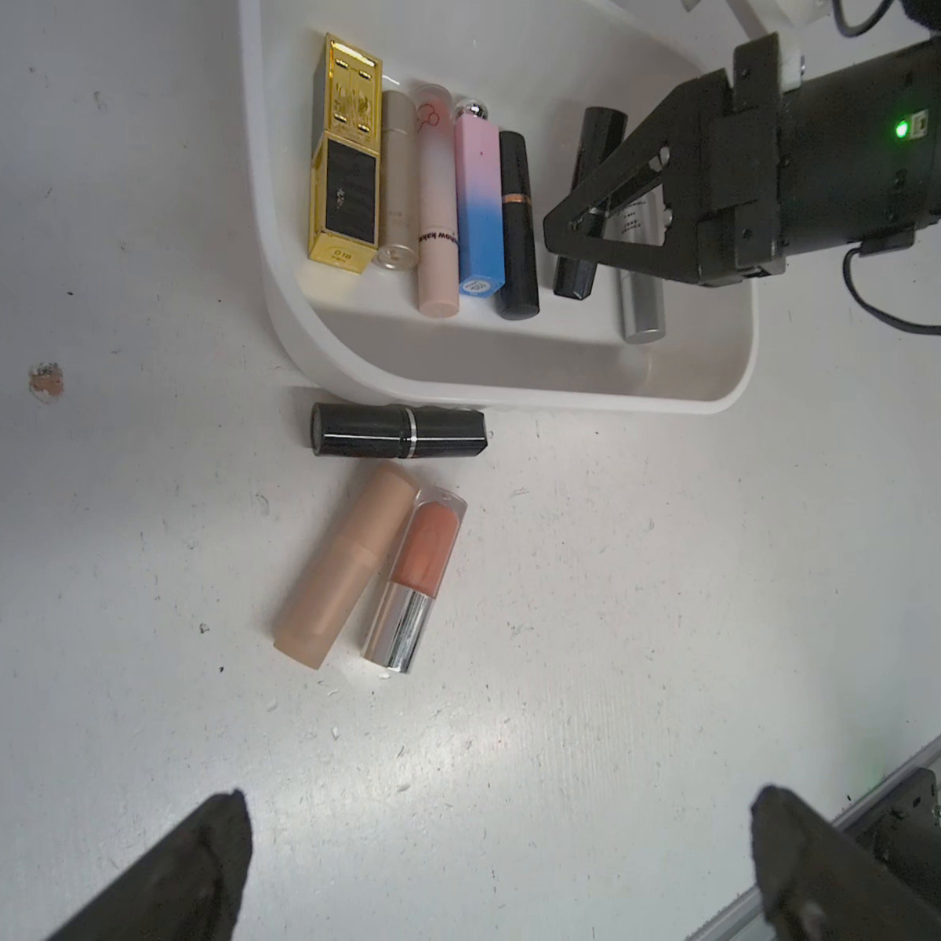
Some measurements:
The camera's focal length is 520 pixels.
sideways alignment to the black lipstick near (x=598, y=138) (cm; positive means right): 5.9
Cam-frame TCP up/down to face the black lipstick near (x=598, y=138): up
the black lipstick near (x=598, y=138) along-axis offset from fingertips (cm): 23.5
